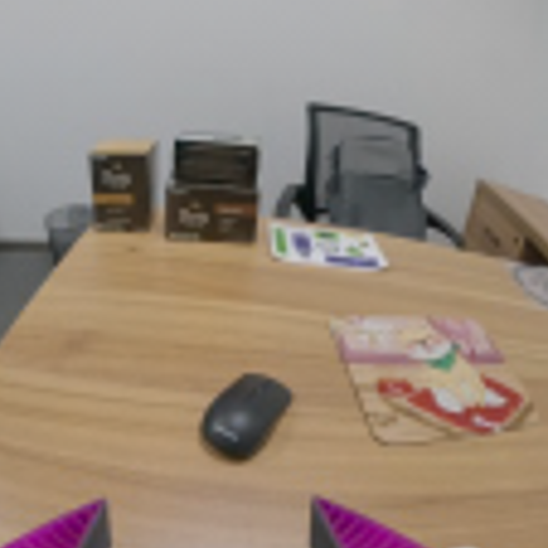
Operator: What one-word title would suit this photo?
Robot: Workspace
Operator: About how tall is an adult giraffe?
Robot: An adult giraffe is usually about 4.5 to 5.5 metres tall.
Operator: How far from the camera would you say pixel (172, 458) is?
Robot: 344 mm
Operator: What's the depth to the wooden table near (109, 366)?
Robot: 429 mm
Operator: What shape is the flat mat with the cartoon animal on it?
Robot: Roughly rectangular with rounded corners
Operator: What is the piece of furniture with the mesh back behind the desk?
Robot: Chair
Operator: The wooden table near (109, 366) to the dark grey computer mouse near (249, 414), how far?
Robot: 173 mm
